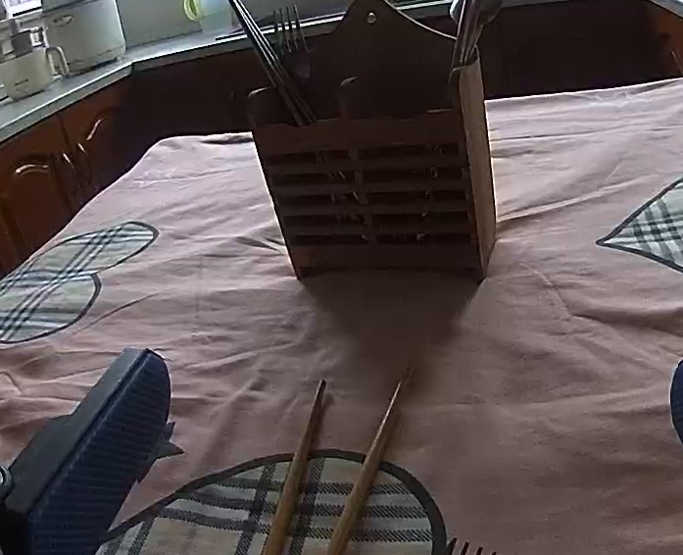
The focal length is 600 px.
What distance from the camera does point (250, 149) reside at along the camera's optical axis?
0.740 metres

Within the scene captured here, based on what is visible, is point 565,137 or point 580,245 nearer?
point 580,245

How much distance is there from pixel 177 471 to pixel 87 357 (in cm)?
14.4

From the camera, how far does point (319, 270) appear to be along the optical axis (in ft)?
1.432

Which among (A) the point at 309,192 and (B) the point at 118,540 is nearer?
(B) the point at 118,540

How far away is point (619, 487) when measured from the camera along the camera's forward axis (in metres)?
0.219

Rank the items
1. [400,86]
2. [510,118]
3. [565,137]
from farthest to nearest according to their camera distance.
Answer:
[510,118], [565,137], [400,86]

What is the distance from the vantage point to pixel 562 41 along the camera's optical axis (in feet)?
4.257

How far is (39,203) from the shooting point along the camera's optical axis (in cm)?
130.5

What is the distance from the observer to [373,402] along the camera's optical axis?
308 millimetres

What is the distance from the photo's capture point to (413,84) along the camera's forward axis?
1.276 feet

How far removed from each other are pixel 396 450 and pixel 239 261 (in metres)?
0.248

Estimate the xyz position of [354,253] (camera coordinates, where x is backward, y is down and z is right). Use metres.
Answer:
(-0.416, -0.016, 0.009)

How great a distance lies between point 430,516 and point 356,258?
214 millimetres

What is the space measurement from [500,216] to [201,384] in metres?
0.251

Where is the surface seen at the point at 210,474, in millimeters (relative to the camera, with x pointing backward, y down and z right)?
(-286, 99, -66)

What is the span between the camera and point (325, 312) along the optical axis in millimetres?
392
